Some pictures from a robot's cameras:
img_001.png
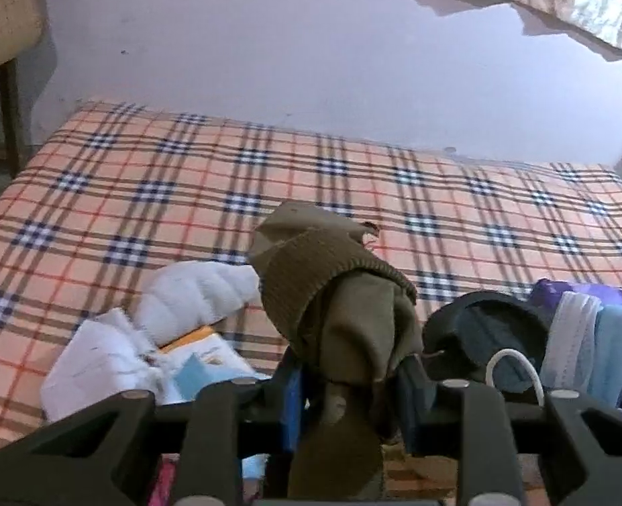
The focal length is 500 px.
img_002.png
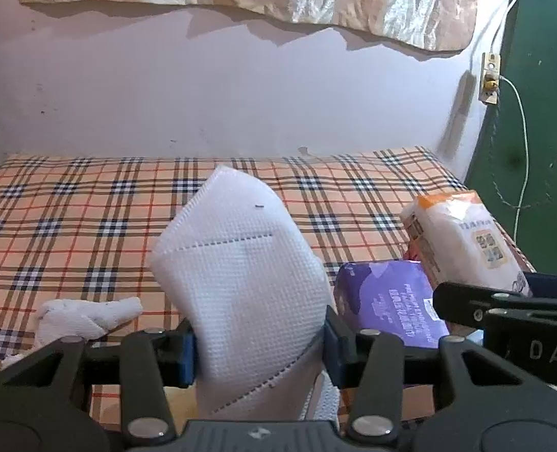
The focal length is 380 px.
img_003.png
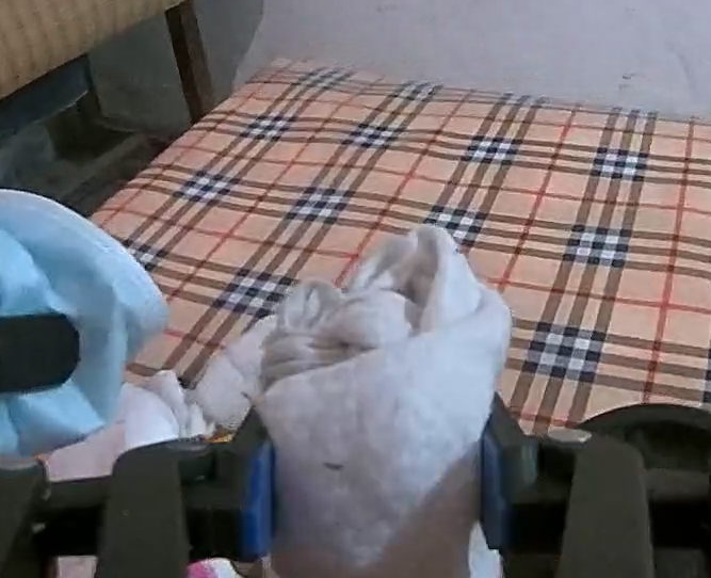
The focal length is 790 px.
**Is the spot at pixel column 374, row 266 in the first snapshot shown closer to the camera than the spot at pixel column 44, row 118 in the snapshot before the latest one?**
yes

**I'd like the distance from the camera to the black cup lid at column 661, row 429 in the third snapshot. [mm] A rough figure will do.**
220 mm

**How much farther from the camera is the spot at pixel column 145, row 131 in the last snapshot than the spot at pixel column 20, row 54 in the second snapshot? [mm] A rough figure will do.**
626 mm

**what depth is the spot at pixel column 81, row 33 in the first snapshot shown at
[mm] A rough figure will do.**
1014 mm

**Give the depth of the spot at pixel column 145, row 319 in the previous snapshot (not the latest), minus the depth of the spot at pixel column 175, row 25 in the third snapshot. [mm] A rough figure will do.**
-797 mm

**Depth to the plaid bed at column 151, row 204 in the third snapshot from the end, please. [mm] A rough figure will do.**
503 mm

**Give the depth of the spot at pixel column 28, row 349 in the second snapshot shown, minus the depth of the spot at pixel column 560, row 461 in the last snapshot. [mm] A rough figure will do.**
216 mm

